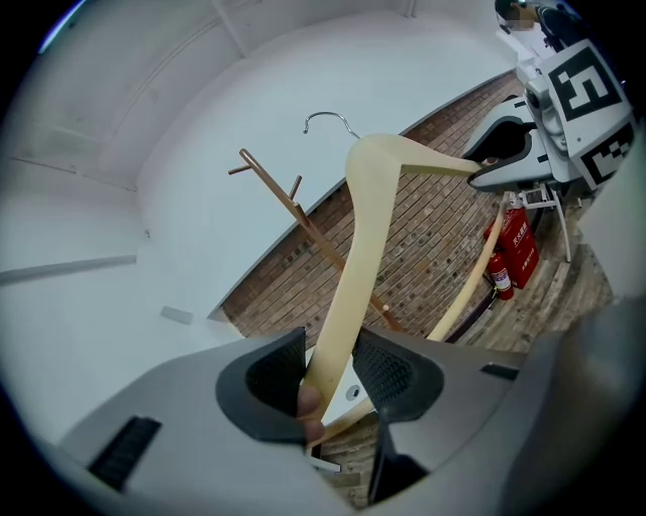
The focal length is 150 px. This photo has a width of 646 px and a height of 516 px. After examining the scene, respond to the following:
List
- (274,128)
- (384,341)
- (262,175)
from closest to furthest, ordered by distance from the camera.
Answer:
(384,341)
(262,175)
(274,128)

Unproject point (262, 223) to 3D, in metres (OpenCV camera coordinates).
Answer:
(-0.335, -0.181, 0.780)

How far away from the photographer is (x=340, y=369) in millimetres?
81

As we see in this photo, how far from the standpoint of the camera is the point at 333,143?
696mm

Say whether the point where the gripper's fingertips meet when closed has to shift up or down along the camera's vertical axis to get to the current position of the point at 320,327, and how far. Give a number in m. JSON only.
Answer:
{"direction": "down", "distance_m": 0.426}

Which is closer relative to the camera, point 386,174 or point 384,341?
point 384,341

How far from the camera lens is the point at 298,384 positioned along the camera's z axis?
0.262 ft

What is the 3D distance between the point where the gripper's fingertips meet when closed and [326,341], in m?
0.027

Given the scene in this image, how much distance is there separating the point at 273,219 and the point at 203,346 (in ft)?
3.063

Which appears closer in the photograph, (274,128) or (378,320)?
(274,128)

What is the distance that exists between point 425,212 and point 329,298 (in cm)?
81.6

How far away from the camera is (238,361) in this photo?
4.7 centimetres

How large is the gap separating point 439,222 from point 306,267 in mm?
899

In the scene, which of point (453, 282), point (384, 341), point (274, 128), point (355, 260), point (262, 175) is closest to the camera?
point (384, 341)

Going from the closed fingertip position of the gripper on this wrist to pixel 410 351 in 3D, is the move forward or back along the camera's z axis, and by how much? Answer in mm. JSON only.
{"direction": "back", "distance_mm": 56}

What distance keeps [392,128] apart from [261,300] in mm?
1357

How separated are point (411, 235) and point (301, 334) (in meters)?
0.957

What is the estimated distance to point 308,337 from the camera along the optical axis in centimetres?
99.3

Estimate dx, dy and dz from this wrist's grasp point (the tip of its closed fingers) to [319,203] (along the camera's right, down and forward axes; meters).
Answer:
(-0.037, -0.345, 0.691)

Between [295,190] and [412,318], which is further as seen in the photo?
[412,318]

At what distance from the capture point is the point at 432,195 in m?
0.808

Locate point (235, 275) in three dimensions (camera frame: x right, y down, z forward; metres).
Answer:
(-0.536, 0.116, 0.836)

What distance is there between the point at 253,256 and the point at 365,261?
0.833 meters

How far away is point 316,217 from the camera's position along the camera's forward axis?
90.1cm

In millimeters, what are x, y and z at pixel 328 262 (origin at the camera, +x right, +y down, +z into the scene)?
(22, 37, 924)

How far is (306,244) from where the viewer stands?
0.925 m

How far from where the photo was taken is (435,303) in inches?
34.66
